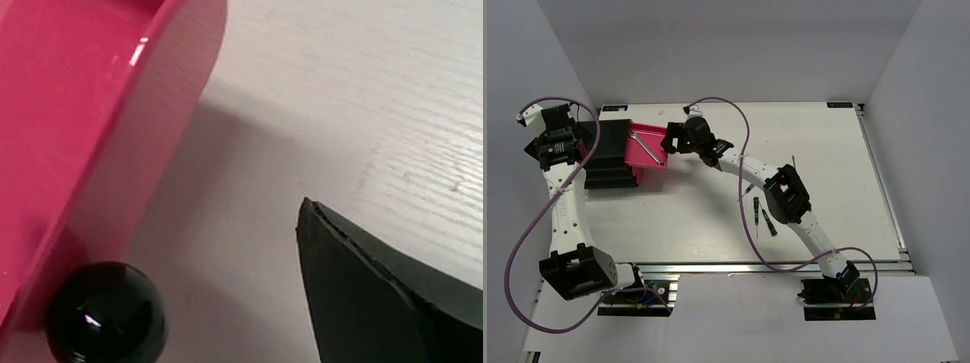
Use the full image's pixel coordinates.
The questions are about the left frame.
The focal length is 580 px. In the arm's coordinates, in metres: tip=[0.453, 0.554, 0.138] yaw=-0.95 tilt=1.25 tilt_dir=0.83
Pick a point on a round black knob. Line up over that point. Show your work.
Round black knob: at (106, 322)
Where the gripper would land: (143, 215)
Gap right in the picture ≈ -0.003 m
Gap up in the picture ≈ -0.028 m
Picture right, in the arm's axes = (cos(yaw), sin(yaw)) = (cos(-0.95), sin(-0.95)) = (0.582, -0.813)
Picture up, in the arm's axes = (-sin(yaw), cos(yaw)) = (0.813, 0.582)
Move = gap right · picture right + gap up · picture up = -0.003 · (0.582, -0.813) + (-0.028) · (0.813, 0.582) = (-0.025, -0.014) m
Target = tip + move = (0.453, 0.554) + (-0.025, -0.014) = (0.428, 0.540) m
Length of the move = √((-0.025)² + (-0.014)²) = 0.029 m
Lined up to begin with (within 0.02 m)? 0.029 ≥ 0.02, so no
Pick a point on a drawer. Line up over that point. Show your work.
Drawer: at (66, 55)
Where the gripper would land: (143, 215)
Gap right in the picture ≈ -0.024 m
Gap up in the picture ≈ 0.049 m
Picture right, in the arm's axes = (cos(yaw), sin(yaw)) = (cos(-0.95), sin(-0.95)) = (0.582, -0.813)
Picture up, in the arm's axes = (-sin(yaw), cos(yaw)) = (0.813, 0.582)
Move = gap right · picture right + gap up · picture up = -0.024 · (0.582, -0.813) + 0.049 · (0.813, 0.582) = (0.026, 0.048) m
Target = tip + move = (0.453, 0.554) + (0.026, 0.048) = (0.479, 0.602) m
Length of the move = √(0.026² + 0.048²) = 0.055 m
Lined up to begin with (within 0.02 m)? 0.055 ≥ 0.02, so no
